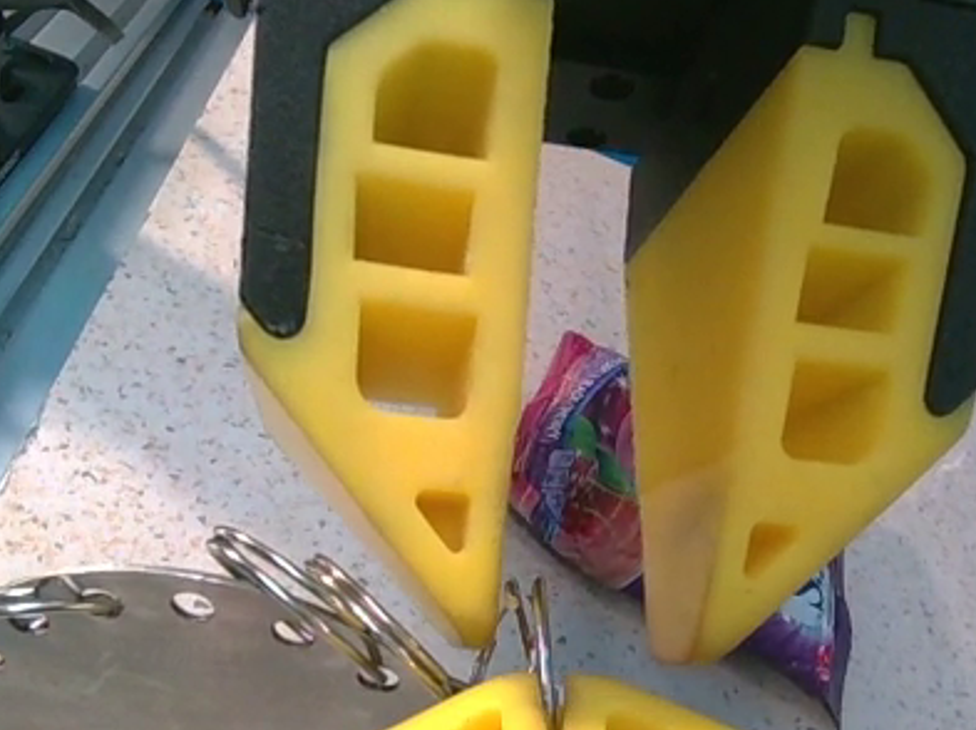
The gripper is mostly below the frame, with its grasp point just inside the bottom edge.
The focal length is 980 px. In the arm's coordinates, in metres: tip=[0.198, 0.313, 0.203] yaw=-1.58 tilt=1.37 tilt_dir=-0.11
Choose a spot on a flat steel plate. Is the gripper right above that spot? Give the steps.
Flat steel plate: at (70, 669)
Spot straight below the gripper: below the picture
Gap right in the picture ≈ -0.046 m
Gap up in the picture ≈ 0.016 m
Picture right, in the arm's axes = (cos(yaw), sin(yaw)) = (cos(-1.58), sin(-1.58)) = (-0.009, -1.000)
Picture up, in the arm's axes = (-sin(yaw), cos(yaw)) = (1.000, -0.009)
Move = gap right × picture right + gap up × picture up = -0.046 × (-0.009, -1.000) + 0.016 × (1.000, -0.009) = (0.016, 0.046) m
Target = tip + move = (0.198, 0.313) + (0.016, 0.046) = (0.214, 0.359) m
Length of the move = √(0.016² + 0.046²) = 0.049 m
Lined up (within 0.02 m)? 0.049 ≥ 0.02, so no
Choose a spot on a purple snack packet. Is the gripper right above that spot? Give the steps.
Purple snack packet: at (587, 458)
Spot straight below the gripper: below the picture
Gap right in the picture ≈ 0.091 m
Gap up in the picture ≈ 0.222 m
Picture right, in the arm's axes = (cos(yaw), sin(yaw)) = (cos(-1.58), sin(-1.58)) = (-0.009, -1.000)
Picture up, in the arm's axes = (-sin(yaw), cos(yaw)) = (1.000, -0.009)
Move = gap right × picture right + gap up × picture up = 0.091 × (-0.009, -1.000) + 0.222 × (1.000, -0.009) = (0.221, -0.093) m
Target = tip + move = (0.198, 0.313) + (0.221, -0.093) = (0.419, 0.220) m
Length of the move = √(0.221² + (-0.093)²) = 0.240 m
Lined up (within 0.02 m)? 0.240 ≥ 0.02, so no
